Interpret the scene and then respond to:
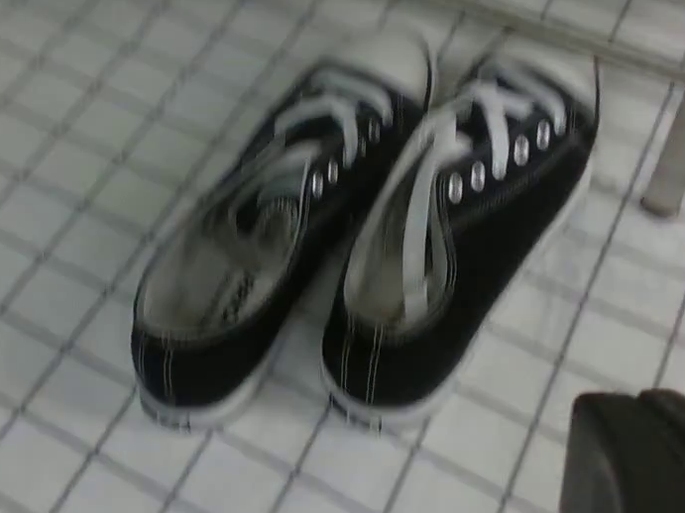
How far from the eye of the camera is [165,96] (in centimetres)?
60.9

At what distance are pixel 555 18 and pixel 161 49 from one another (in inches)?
11.07

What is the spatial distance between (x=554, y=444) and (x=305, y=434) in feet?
0.417

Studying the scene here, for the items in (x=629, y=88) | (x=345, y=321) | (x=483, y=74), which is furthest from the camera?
(x=629, y=88)

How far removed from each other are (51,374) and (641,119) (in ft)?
1.321

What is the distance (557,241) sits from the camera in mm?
546

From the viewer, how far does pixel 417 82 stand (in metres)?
0.524

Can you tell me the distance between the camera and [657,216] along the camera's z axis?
0.555 meters

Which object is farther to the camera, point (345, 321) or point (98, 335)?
point (98, 335)

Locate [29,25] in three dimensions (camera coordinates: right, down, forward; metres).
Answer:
(-0.231, -0.171, 0.650)

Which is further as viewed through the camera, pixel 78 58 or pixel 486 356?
pixel 78 58

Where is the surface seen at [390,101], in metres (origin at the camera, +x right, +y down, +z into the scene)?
(0.026, -0.086, 0.501)

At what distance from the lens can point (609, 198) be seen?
1.850ft

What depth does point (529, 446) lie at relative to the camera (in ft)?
1.543

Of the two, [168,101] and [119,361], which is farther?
[168,101]

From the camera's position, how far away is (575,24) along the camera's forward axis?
0.650 metres

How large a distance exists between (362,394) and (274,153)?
0.138 meters

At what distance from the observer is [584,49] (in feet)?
2.050

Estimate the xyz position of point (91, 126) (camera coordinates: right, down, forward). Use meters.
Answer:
(-0.168, -0.088, 0.593)

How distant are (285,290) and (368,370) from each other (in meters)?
0.059

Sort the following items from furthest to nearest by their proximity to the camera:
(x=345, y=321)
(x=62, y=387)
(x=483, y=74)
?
(x=483, y=74)
(x=62, y=387)
(x=345, y=321)

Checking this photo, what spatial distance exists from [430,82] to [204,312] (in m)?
0.211

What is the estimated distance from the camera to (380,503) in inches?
17.72
